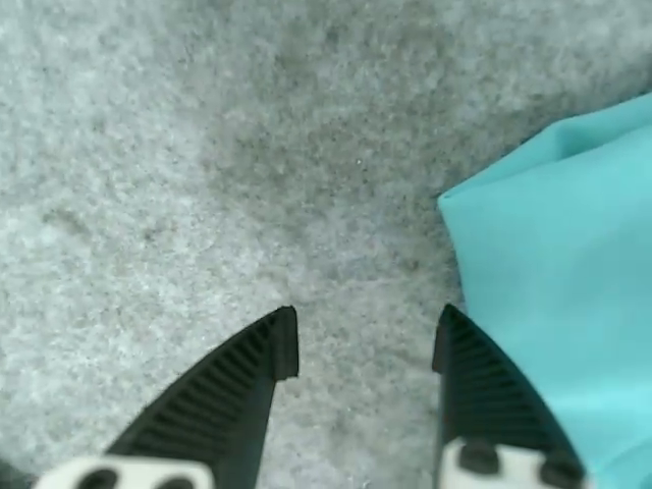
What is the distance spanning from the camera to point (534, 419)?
3.37 inches

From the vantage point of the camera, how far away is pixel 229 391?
97 millimetres

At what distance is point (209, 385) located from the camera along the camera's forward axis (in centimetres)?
9.7

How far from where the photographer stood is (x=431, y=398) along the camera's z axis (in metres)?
0.183

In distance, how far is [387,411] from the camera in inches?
7.34

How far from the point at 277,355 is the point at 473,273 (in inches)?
2.90

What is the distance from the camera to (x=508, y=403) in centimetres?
9.0

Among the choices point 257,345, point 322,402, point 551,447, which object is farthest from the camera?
point 322,402

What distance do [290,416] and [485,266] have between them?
0.322 feet

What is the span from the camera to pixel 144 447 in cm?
8.1

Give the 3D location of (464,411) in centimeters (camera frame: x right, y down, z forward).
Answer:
(2.8, 3.3, 8.9)

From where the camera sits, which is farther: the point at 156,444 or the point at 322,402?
the point at 322,402

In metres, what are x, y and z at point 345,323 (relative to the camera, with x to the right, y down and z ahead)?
(0.011, 0.030, 0.171)

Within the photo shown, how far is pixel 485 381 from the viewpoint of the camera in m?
0.097

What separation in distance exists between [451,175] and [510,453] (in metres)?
0.091

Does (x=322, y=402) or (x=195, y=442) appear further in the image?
(x=322, y=402)

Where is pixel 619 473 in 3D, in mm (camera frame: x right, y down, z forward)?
(112, 86, 170)

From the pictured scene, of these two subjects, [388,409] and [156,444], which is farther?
[388,409]

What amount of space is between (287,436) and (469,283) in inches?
3.93

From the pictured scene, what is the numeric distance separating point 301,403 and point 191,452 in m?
0.110

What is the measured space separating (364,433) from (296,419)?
29 millimetres

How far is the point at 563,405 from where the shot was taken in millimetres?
160

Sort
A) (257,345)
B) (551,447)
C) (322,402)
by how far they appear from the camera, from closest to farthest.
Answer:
(551,447) → (257,345) → (322,402)
